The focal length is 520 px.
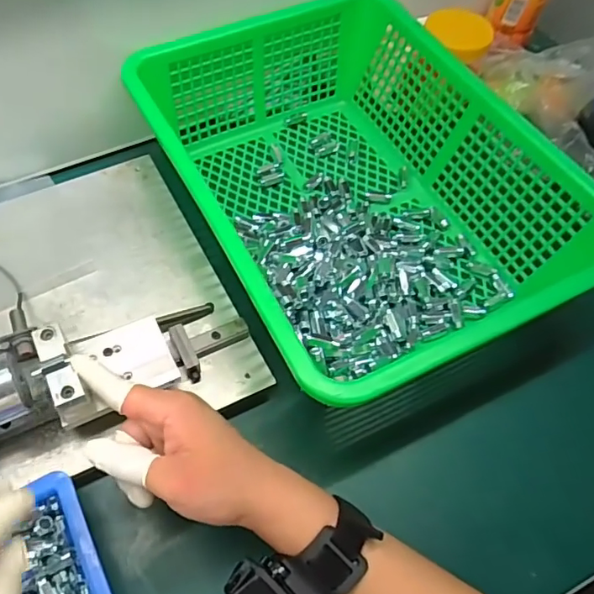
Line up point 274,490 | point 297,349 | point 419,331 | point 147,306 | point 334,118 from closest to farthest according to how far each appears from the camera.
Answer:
point 274,490, point 297,349, point 147,306, point 419,331, point 334,118

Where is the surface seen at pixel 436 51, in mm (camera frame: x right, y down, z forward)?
(134, -243, 551)

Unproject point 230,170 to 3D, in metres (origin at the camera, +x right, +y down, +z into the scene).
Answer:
(-0.078, -0.142, 0.588)

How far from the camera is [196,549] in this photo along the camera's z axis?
383 mm

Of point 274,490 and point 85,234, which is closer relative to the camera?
point 274,490

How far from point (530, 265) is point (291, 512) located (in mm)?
341

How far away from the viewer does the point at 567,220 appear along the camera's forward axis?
49.1 cm

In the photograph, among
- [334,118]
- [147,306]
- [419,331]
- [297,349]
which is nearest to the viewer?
[297,349]

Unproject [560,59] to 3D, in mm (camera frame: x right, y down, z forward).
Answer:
(308, -283, 685)

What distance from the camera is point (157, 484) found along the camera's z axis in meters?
0.302

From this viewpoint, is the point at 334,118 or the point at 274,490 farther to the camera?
the point at 334,118

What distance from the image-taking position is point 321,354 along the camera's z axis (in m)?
0.431

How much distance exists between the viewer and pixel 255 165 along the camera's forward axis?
59.6 cm

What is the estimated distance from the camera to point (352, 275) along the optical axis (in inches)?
19.17

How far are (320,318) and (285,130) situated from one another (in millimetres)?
279

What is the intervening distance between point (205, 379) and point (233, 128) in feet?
1.054

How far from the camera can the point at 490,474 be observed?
511mm

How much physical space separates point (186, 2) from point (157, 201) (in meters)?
0.366

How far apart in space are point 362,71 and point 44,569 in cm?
59.3

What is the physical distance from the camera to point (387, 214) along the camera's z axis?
573mm

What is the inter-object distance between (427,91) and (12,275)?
454 millimetres

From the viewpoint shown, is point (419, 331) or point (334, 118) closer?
point (419, 331)

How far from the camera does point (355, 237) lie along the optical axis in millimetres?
535
